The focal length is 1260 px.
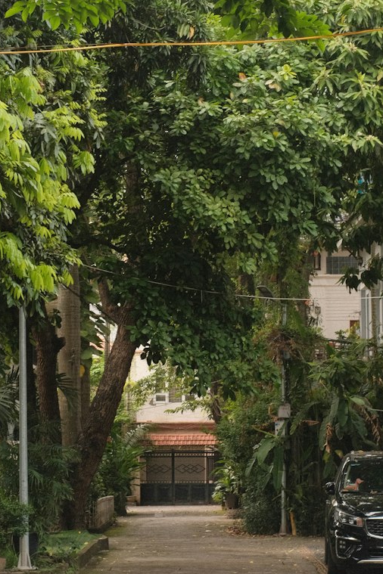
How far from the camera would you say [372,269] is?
85.7ft

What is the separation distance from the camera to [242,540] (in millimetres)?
27672

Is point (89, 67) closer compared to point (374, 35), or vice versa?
point (89, 67)

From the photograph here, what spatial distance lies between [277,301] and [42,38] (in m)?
13.8

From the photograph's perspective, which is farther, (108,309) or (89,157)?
(108,309)

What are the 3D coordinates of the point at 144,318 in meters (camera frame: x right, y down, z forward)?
(-0.72, 0.49, 19.35)

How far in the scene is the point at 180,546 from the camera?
2605 centimetres

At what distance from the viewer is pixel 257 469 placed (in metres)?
28.6

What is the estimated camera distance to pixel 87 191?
66.3 feet

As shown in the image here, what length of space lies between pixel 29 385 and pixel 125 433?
23.6 m

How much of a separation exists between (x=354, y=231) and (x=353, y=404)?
3.65 metres

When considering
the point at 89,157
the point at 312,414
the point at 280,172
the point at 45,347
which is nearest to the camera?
the point at 89,157

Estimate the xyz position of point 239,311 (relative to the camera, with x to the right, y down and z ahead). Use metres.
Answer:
(0.78, 0.39, 20.45)

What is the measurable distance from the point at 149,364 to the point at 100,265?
2.01 metres

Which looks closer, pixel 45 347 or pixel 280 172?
pixel 280 172

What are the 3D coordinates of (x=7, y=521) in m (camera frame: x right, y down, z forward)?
(-2.54, 3.23, 17.28)

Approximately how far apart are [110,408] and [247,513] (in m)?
8.35

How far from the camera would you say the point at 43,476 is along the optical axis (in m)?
18.8

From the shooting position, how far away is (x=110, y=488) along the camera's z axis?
120 ft

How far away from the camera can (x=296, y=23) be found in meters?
8.68

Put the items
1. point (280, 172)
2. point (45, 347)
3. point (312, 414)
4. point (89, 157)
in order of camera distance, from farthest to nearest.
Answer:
point (312, 414) → point (45, 347) → point (280, 172) → point (89, 157)

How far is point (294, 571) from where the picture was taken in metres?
19.5

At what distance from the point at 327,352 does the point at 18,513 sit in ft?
39.6
